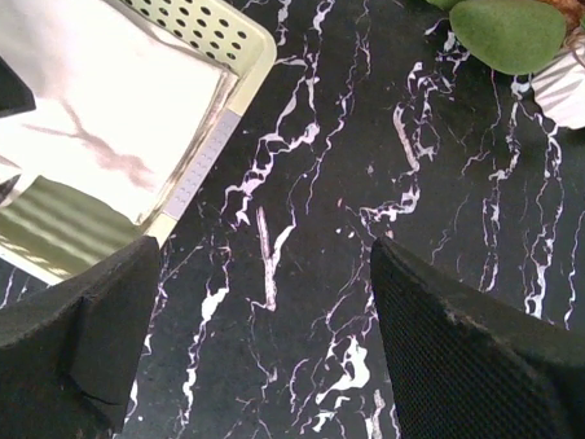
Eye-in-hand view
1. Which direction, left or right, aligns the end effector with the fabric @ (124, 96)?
left
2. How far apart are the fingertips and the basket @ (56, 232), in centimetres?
25.2 cm
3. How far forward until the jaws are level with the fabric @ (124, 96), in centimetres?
19.1 cm
